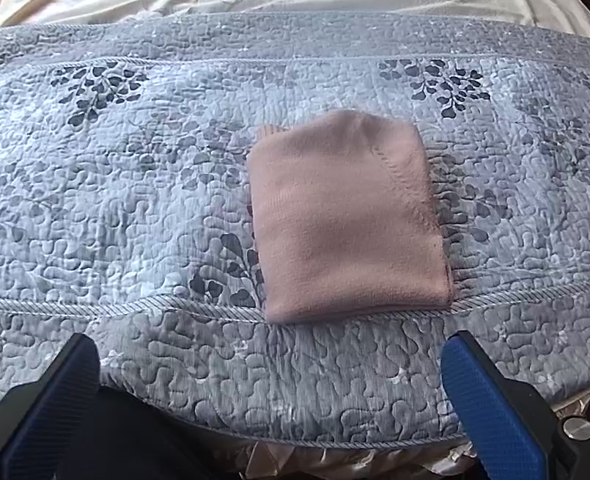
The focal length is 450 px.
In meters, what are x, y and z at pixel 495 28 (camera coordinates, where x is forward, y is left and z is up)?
(0.839, -0.445, 0.450)

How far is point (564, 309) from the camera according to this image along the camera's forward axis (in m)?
0.503

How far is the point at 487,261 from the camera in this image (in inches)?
21.12

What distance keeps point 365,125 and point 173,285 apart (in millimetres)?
314

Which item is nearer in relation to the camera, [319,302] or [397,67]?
[319,302]

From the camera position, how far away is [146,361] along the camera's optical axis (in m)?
0.430

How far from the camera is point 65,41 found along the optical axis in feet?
2.565

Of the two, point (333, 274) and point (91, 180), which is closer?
point (333, 274)

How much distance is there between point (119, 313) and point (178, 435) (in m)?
0.156

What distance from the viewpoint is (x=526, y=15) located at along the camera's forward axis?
890 millimetres

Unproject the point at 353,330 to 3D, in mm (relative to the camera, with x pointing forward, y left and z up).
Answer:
(496, -66, -101)

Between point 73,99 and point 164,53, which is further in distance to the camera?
point 164,53

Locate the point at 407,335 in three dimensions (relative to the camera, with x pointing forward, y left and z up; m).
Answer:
(0.496, -0.129, -0.109)

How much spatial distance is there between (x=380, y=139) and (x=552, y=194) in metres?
0.278

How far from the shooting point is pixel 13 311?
468mm

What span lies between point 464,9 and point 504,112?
36.2 cm

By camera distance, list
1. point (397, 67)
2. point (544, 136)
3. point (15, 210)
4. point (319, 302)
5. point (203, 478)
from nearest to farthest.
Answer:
point (203, 478) < point (319, 302) < point (15, 210) < point (544, 136) < point (397, 67)

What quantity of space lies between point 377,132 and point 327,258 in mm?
199

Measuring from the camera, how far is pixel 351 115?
0.568 metres

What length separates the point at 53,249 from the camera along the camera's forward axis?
51.3cm

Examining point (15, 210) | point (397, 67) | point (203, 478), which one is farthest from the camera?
point (397, 67)

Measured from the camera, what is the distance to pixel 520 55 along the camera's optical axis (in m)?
0.779

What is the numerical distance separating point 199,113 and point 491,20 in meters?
0.691
